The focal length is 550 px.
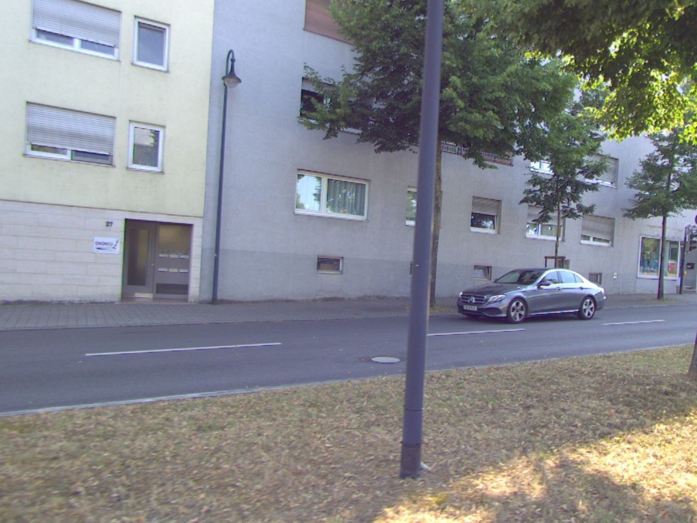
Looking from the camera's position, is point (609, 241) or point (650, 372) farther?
point (609, 241)

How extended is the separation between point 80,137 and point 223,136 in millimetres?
3598

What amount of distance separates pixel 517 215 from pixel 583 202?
4.32 metres

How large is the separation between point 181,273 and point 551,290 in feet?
35.7

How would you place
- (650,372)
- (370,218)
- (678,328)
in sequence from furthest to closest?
(370,218)
(678,328)
(650,372)

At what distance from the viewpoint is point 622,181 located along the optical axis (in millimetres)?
25678

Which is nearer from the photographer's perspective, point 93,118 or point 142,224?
point 93,118

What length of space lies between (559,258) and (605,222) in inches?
280

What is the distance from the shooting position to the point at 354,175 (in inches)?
722

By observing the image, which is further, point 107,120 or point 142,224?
point 142,224

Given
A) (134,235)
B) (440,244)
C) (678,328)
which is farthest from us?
(440,244)

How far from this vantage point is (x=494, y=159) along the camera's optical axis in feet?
69.9

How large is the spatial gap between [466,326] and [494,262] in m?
10.3

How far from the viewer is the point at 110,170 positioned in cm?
1472

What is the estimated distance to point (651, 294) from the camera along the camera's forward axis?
23960 millimetres

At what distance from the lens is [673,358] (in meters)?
7.56

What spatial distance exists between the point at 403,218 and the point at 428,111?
16.1m

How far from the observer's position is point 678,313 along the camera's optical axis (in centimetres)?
1645

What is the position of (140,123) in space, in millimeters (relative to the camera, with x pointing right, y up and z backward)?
(-5510, 3547, -15111)

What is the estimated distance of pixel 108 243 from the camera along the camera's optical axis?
14.8 metres

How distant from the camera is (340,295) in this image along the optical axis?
18128 millimetres

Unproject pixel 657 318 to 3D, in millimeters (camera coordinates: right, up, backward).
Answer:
(8740, -1539, -14772)

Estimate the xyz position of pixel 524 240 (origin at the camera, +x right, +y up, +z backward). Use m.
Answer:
(7.40, 0.84, -22.43)
